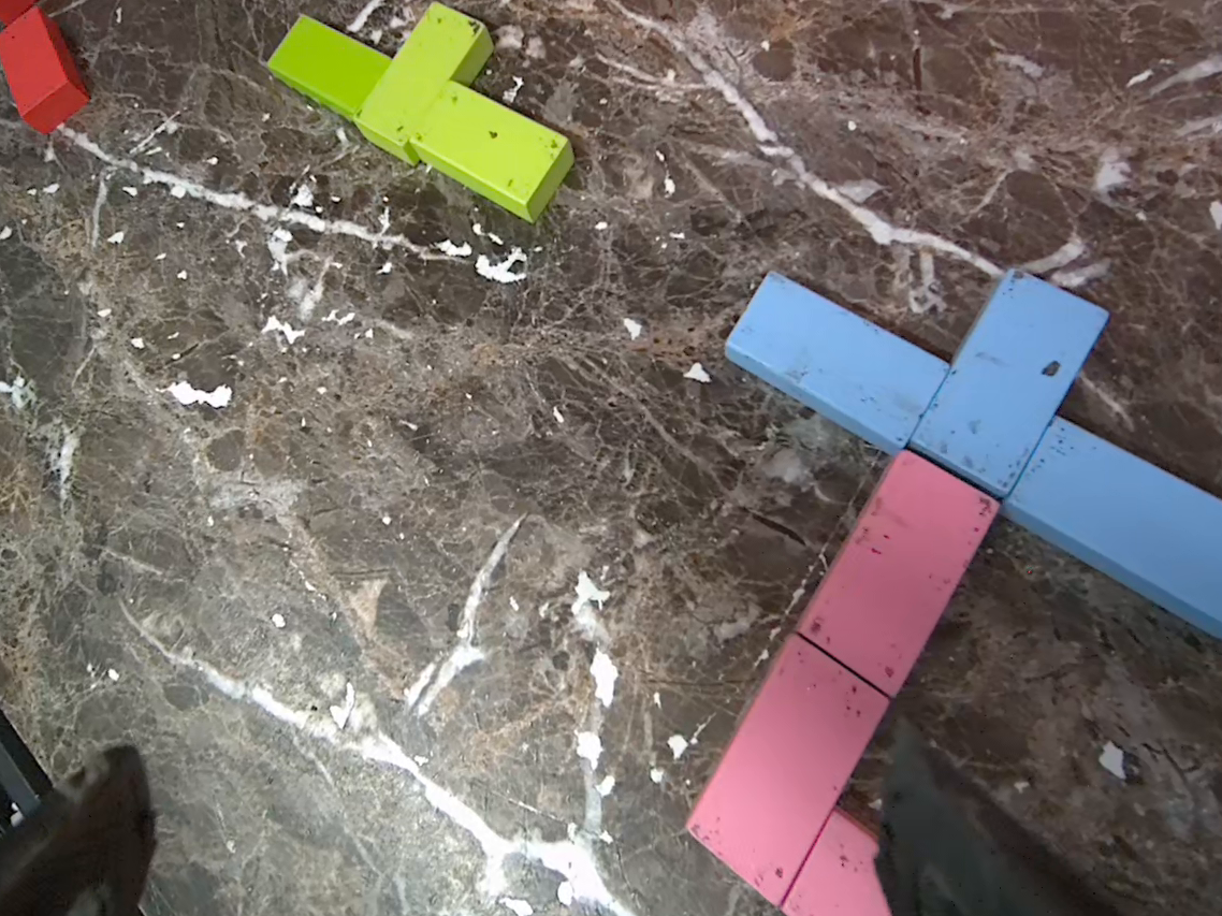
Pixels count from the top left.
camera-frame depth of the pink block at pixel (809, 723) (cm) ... 20.3
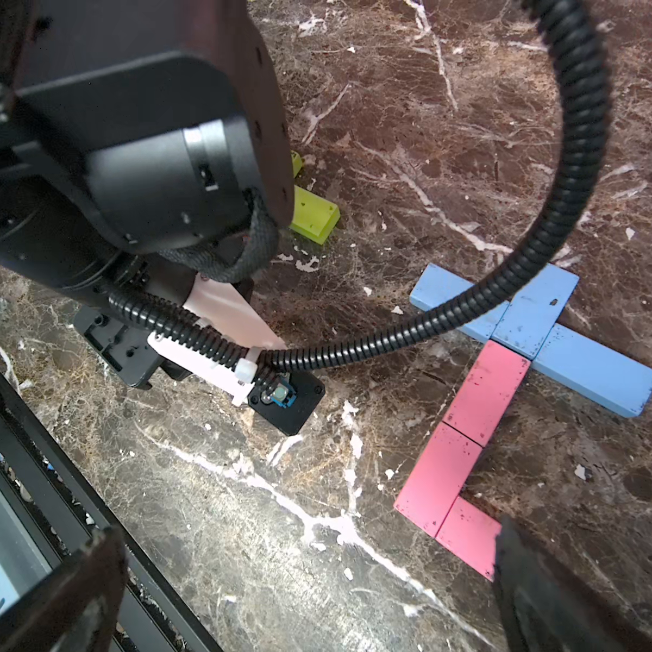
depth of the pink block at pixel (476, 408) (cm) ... 23.6
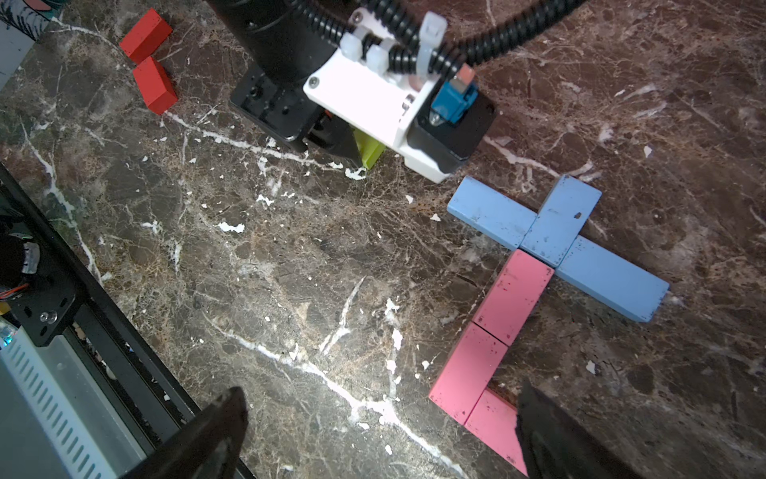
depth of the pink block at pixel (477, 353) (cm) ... 19.2
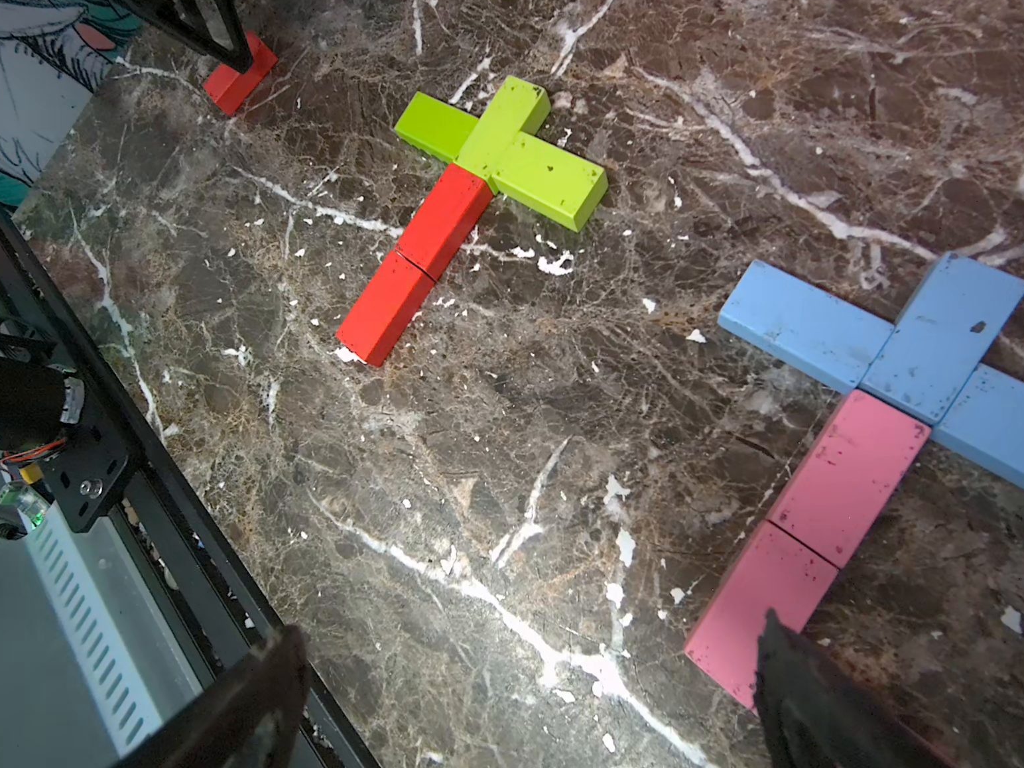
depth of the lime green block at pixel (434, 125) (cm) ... 28.4
